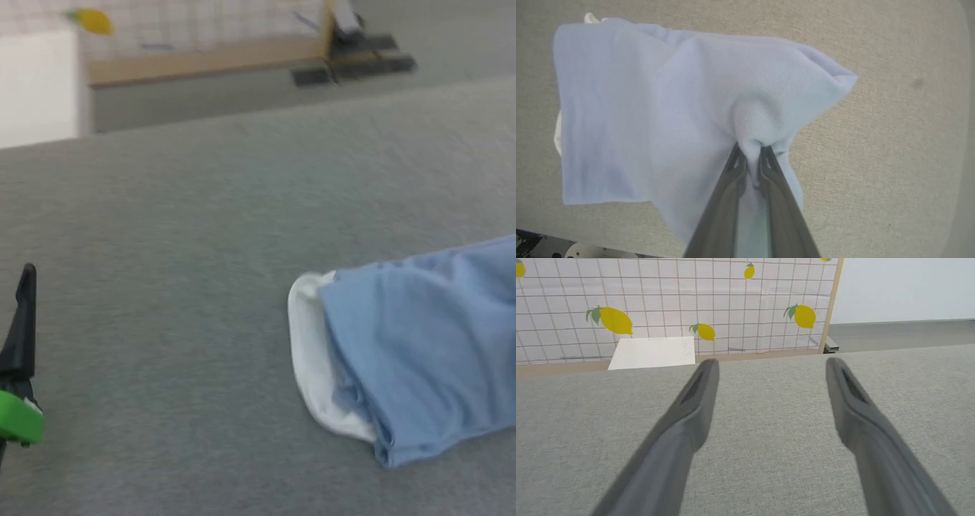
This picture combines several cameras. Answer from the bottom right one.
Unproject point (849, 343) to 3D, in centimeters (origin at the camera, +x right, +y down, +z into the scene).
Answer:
(43.8, -18.2, 112.9)

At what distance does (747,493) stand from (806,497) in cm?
4.6

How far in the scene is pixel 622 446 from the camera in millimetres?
262

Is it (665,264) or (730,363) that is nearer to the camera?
(730,363)

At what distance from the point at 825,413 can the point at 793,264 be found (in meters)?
0.59

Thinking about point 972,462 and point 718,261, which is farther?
point 718,261

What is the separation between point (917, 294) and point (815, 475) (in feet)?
3.93

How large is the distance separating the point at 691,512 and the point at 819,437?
13.3 cm

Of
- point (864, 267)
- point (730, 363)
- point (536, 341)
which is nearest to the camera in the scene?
point (730, 363)

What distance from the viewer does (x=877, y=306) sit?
110.6cm

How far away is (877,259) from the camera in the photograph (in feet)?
3.19

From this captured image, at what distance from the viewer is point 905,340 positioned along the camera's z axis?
118.5cm

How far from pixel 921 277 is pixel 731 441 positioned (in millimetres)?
1192

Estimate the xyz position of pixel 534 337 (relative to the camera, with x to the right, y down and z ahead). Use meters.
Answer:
(-0.574, -0.133, 0.755)

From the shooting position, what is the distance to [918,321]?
47.66 inches

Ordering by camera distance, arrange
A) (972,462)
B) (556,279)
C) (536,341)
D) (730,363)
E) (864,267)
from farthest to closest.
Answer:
(864,267) > (536,341) > (556,279) > (730,363) > (972,462)

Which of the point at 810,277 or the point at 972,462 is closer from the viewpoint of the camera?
the point at 972,462

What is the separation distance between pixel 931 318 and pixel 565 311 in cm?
143.6

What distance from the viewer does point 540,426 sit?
10.97 inches

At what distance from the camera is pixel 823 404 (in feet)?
1.03

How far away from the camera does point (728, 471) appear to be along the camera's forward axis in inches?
9.63

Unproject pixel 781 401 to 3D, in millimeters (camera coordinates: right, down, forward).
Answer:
(41, 15, 318)

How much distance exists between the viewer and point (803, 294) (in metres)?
0.82
